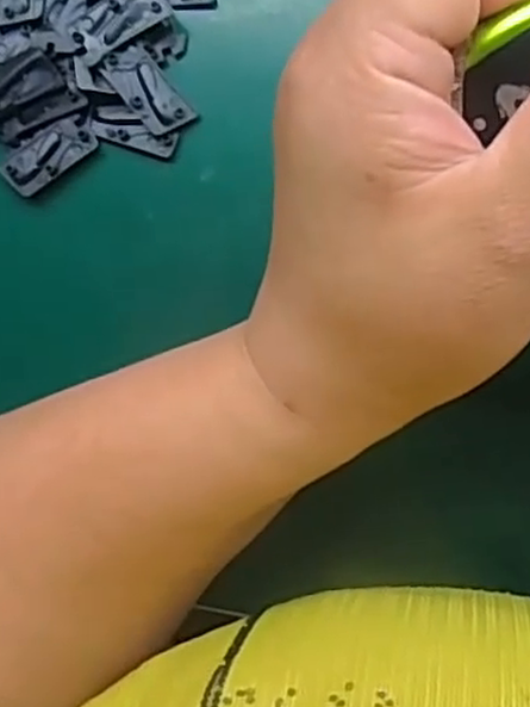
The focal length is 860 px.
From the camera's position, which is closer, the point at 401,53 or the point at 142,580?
the point at 401,53

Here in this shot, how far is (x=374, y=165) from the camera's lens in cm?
16.8

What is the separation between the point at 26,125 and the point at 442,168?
18.2 centimetres

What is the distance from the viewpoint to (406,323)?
17.6 cm

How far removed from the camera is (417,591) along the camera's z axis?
0.226m

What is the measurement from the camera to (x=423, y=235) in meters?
0.169

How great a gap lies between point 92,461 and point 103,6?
158mm

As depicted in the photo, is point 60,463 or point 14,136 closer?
point 60,463

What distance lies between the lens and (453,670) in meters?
0.197

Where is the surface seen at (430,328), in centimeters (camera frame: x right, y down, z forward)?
(3.4, -0.5, 17.5)

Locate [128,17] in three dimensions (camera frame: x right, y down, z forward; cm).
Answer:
(-4.6, -11.3, 28.6)

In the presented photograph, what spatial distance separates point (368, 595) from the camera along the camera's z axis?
22.5cm

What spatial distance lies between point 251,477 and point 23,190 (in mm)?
151

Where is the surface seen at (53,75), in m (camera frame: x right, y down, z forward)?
(-0.072, -0.095, 0.292)

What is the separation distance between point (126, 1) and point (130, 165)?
5.4 centimetres

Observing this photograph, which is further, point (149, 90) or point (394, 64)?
point (149, 90)

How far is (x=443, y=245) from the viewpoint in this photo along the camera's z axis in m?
0.168

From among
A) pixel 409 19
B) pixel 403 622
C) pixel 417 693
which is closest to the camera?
pixel 409 19

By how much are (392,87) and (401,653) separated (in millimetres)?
126

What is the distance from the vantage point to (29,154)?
0.979 ft

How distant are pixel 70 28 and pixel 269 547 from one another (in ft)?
0.631

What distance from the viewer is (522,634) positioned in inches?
8.27

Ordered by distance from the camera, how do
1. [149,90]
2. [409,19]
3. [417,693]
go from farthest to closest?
[149,90] → [417,693] → [409,19]
